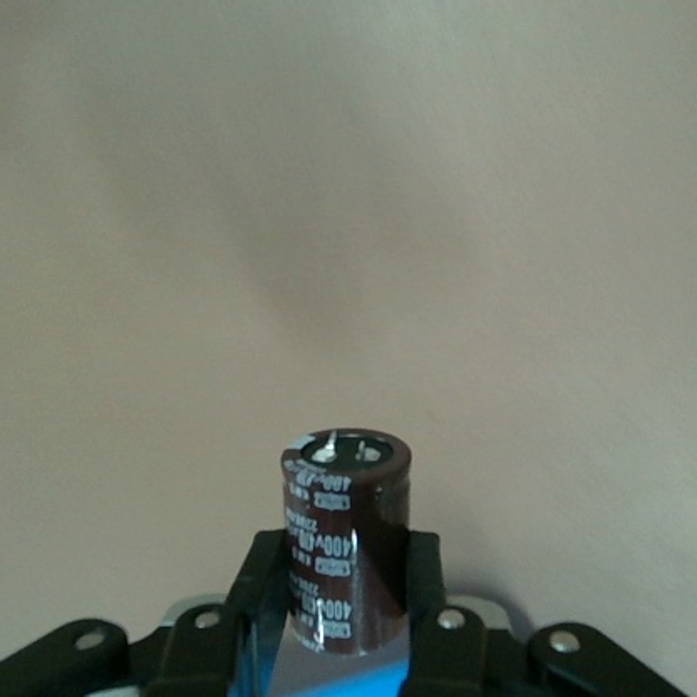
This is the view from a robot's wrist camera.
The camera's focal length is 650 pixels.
viewer distance to the electrolytic capacitor at (342, 543) ... 13.6 cm
the electrolytic capacitor at (342, 543) long side ... 4.9 cm
the electrolytic capacitor at (342, 543) width ... 2.6 cm
